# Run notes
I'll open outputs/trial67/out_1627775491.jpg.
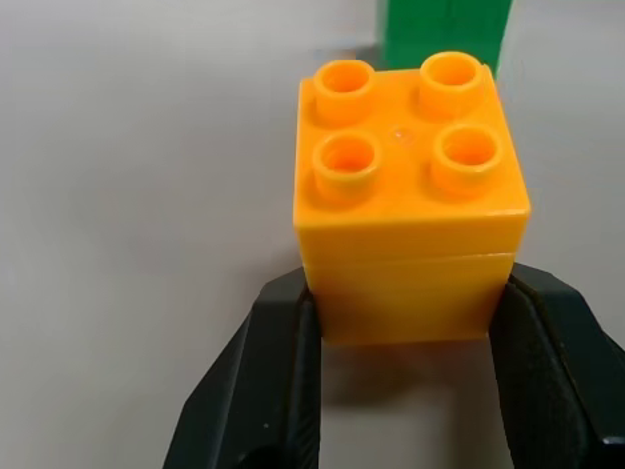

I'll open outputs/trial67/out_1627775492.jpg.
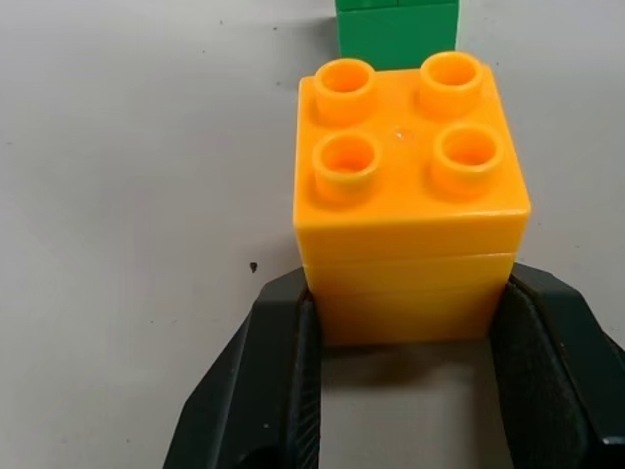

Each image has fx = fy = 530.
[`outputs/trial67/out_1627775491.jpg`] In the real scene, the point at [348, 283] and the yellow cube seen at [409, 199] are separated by 1.8 centimeters, point to point.
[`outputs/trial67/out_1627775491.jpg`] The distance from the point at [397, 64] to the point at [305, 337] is 9.2 centimeters.
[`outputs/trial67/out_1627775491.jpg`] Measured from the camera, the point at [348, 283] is 8.4 centimeters away.
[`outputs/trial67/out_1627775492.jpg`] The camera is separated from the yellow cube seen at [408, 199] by 7.4 centimeters.
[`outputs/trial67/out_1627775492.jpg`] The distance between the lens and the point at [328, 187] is 7.4 centimeters.
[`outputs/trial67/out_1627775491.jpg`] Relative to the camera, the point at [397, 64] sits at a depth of 14.2 centimeters.
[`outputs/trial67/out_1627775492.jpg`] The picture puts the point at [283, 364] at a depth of 7.0 centimeters.
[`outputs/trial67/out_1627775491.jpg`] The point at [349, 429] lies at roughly 8.9 centimeters from the camera.
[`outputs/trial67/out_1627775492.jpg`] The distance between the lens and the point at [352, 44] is 14.0 centimeters.
